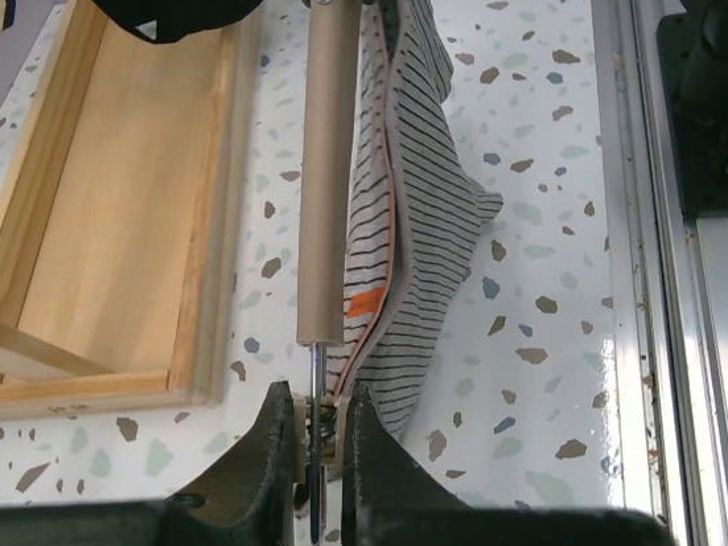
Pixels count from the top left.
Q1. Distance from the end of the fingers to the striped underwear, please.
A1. approximately 51 mm

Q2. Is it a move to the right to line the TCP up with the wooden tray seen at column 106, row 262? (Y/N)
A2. N

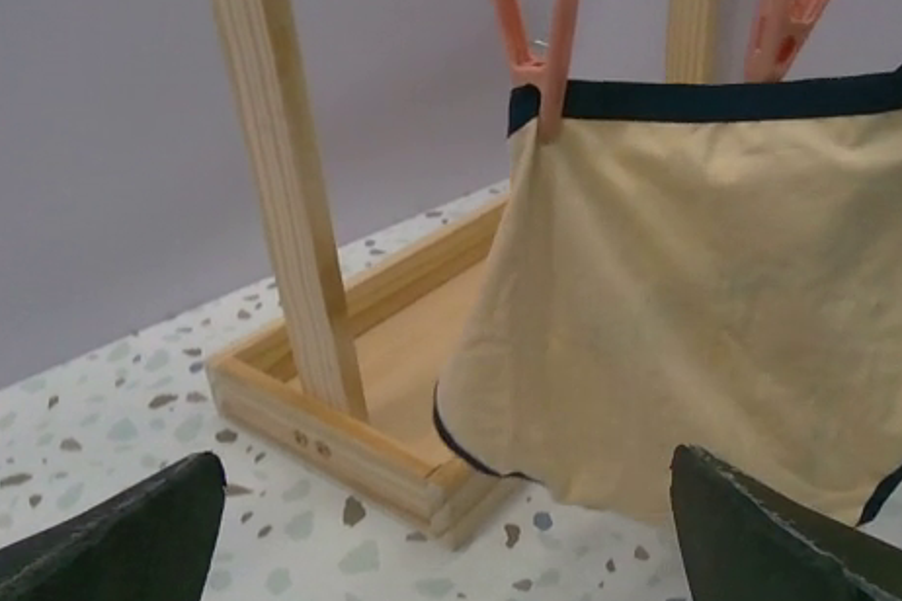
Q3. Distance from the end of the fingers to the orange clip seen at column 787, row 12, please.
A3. approximately 263 mm

